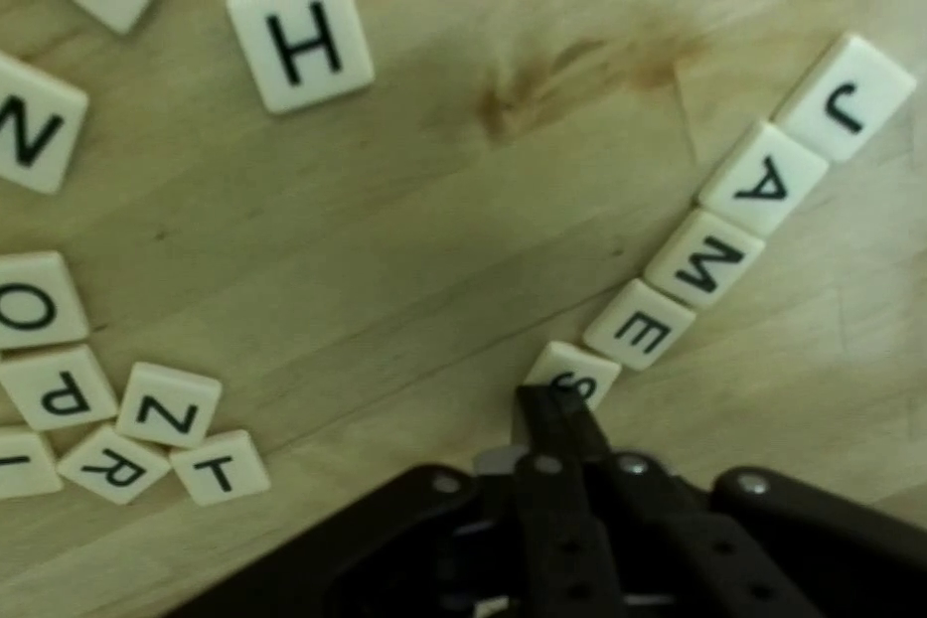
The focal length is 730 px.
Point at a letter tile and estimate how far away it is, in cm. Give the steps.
Pixel: (54, 381)
Opposite edges: (10, 398), (106, 379)
Span in the image = √((106 − 10)² + (398 − 379)²) = 98 px
Actual span ≈ 2.0 cm
Depth = focal length × actual span / span in the image = 730 × 2.0 / 98 = 14.9 cm
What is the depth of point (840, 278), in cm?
16.4
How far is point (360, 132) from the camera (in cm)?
12.8
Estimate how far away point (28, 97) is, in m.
0.113
